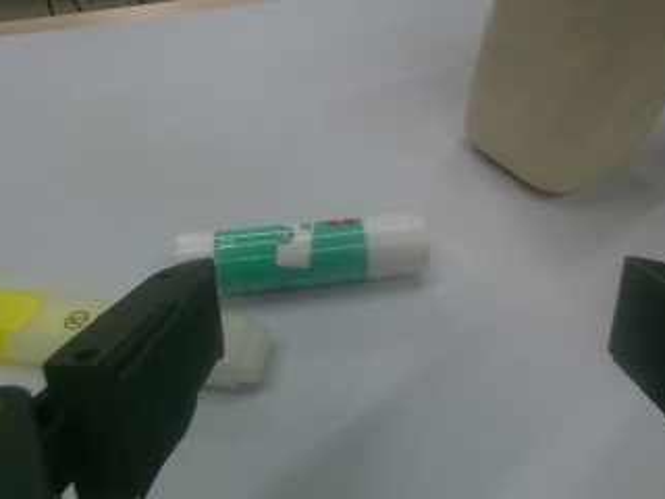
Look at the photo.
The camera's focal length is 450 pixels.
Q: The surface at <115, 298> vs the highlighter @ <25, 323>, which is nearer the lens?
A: The highlighter @ <25, 323>.
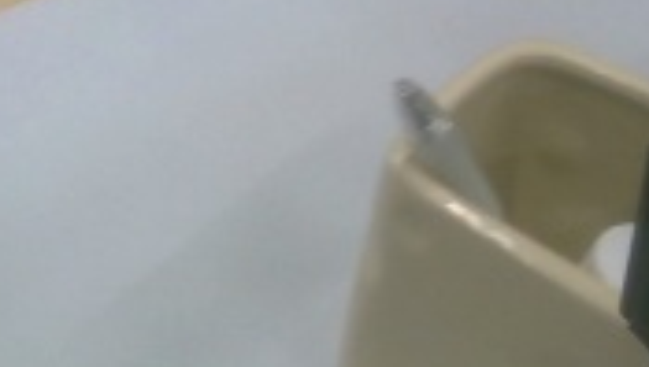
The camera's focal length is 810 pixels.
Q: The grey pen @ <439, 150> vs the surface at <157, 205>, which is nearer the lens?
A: The grey pen @ <439, 150>.
